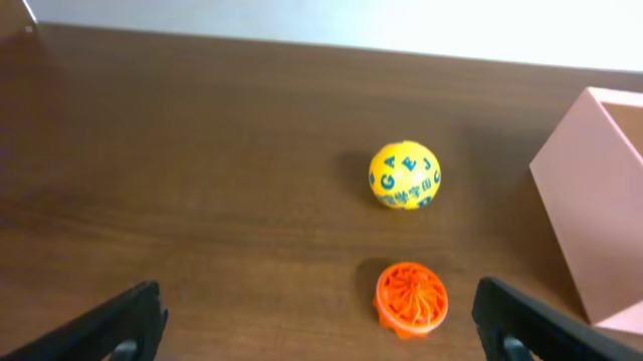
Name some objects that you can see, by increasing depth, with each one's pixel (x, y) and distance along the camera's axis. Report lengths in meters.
- orange plastic juicer: [411, 301]; 0.238 m
- yellow ball: [406, 174]; 0.278 m
- pink box: [588, 174]; 0.282 m

